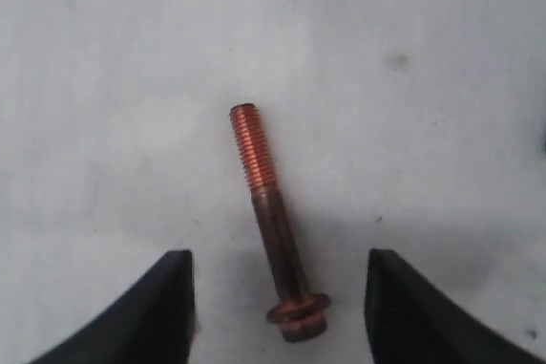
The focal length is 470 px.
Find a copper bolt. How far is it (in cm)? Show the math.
Pixel: (273, 219)
Edge pixels: (264, 126), (304, 339)
Size in the image = √((304 − 264)² + (339 − 126)²) = 217 px
Real size ≈ 6.9 cm
Distance = focal length × real size ÷ size in the image = 470 × 6.9 ÷ 217 = 14.9 cm
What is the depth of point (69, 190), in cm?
15.4
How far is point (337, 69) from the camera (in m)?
0.161
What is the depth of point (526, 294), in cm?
16.5
